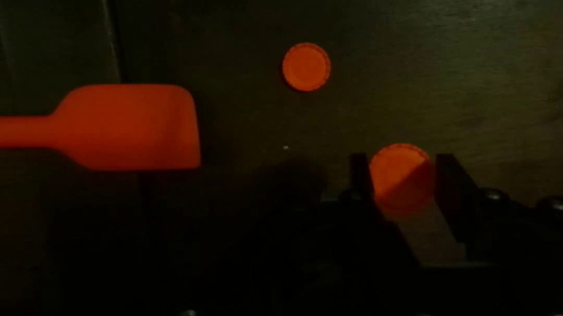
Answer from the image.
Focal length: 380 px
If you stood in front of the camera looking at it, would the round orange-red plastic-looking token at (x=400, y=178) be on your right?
no
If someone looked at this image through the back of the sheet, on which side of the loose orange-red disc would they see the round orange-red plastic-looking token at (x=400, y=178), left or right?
left
